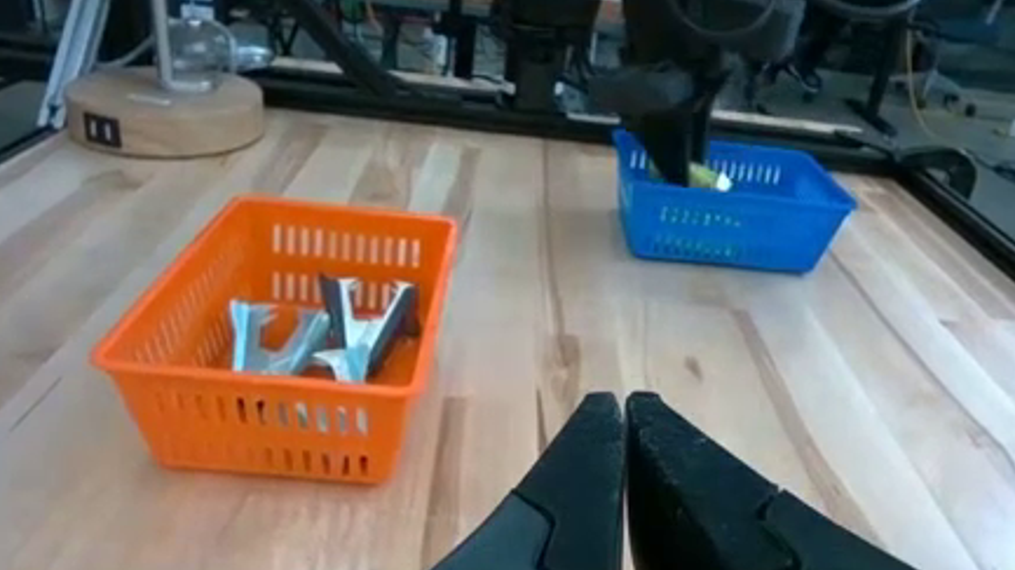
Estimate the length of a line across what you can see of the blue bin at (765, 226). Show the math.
Physical span ≈ 14.6 cm
Opposite edges: (620, 192), (845, 219)
Apparent span = √((845 - 620)² + (219 - 192)²) = 227 px
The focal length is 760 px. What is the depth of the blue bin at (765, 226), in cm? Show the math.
Distance from the camera = focal length × physical span / apparent span = 760 × 14.6 / 227 = 48.9 cm
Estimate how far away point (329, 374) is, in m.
0.336
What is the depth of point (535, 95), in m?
0.715
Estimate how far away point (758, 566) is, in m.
0.062
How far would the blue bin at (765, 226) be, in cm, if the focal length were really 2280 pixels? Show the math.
Distance from the camera = focal length × physical span / apparent span = 2280 × 14.6 / 227 = 146.6 cm
